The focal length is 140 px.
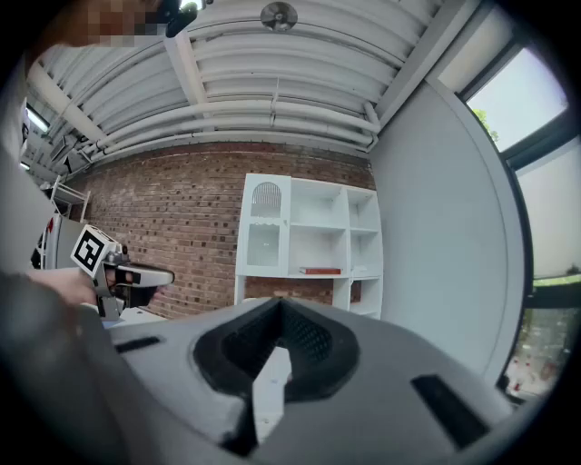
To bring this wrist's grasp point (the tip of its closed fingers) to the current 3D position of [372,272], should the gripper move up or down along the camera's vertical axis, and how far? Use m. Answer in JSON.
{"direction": "down", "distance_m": 0.234}

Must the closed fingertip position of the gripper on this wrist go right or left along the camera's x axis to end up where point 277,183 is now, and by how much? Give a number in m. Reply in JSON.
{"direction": "left", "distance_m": 0.044}

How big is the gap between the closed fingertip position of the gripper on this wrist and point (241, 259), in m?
0.696

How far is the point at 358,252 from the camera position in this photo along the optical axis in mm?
1101

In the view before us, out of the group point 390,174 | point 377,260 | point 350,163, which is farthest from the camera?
point 350,163

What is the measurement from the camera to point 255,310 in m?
0.090

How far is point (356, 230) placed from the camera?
894 millimetres

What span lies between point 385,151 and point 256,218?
4.828 ft

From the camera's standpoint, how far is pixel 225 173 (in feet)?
3.863

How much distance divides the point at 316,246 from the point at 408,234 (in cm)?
77.9

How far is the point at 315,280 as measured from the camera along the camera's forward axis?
1087mm

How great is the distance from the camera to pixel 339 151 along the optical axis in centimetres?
137.3

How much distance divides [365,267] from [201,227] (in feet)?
4.439

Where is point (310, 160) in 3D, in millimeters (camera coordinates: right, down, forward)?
(263, -732, 1300)

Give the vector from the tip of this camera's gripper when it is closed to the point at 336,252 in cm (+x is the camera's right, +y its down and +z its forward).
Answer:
(38.9, 10.5, 87.7)

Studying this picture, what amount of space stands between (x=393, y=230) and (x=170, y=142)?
2.573m

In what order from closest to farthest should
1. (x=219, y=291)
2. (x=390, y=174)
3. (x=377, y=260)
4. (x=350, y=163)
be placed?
(x=377, y=260), (x=219, y=291), (x=390, y=174), (x=350, y=163)

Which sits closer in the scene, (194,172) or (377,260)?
(377,260)

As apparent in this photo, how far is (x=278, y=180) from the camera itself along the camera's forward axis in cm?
86.5

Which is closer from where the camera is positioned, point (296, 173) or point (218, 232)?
point (218, 232)

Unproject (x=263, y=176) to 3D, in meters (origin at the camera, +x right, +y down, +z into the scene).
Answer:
(-0.141, -0.362, 0.860)

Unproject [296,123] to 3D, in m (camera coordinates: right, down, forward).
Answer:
(0.098, -0.952, 1.017)

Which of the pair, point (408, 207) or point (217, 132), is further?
point (217, 132)

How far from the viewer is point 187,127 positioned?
95.3 centimetres

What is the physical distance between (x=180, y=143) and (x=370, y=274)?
2.264 m

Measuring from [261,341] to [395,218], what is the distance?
56.02 inches

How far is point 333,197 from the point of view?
1088mm
